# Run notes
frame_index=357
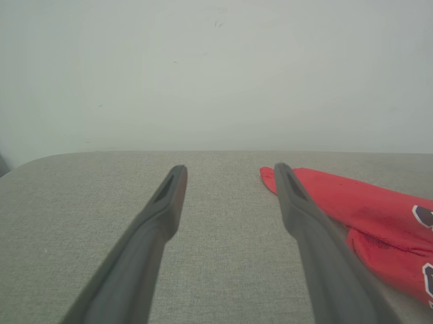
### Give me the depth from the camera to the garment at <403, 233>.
Close to 206 millimeters.

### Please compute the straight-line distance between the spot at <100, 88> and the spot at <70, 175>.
The distance is about 300 millimeters.

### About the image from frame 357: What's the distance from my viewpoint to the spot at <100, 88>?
The depth is 603 millimeters.

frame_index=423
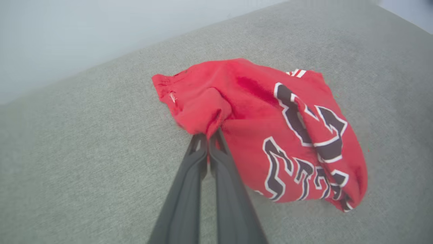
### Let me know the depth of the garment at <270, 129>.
That's 130 millimeters.

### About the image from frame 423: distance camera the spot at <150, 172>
Its depth is about 196 millimeters.

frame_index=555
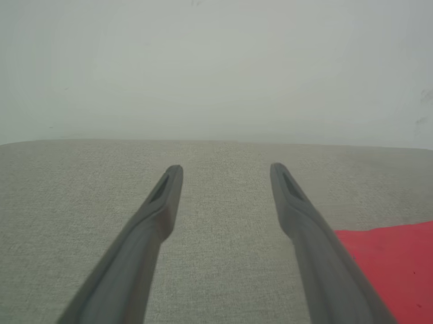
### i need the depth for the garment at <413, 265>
Looks like 217 millimeters.

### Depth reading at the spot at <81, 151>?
That's 408 millimeters.

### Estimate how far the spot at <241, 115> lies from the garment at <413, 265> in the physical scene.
496 millimeters or so.

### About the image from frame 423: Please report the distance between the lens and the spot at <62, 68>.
I'd say 441 millimeters.

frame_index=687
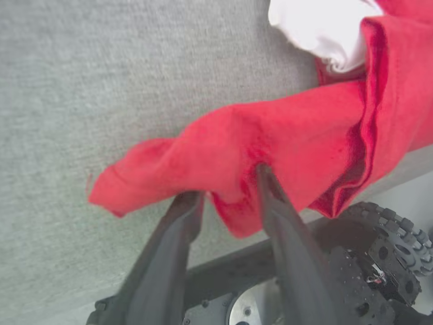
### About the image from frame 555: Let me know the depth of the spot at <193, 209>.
290 millimeters, roughly.

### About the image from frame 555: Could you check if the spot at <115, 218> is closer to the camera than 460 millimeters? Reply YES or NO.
YES

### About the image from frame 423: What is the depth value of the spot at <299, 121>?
145 millimeters from the camera.

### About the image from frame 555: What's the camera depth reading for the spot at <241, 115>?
Close to 622 millimeters.

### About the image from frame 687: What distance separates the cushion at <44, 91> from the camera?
I'd say 105 millimeters.

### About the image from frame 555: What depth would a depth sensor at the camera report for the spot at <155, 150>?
424 millimeters, roughly.

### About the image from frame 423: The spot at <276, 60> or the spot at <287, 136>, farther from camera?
Looks like the spot at <276, 60>.

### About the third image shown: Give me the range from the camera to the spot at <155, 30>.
Approximately 500 millimeters.

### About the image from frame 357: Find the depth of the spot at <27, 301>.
Looks like 215 millimeters.

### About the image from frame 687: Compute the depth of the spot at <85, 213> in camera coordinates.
Its depth is about 116 millimeters.

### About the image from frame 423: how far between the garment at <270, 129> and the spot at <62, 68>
My estimate is 577 millimeters.

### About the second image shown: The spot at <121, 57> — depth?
The depth is 336 millimeters.

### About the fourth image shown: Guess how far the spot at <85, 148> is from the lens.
That's 112 millimeters.

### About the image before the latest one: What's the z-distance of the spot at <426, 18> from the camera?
It's roughly 493 millimeters from the lens.

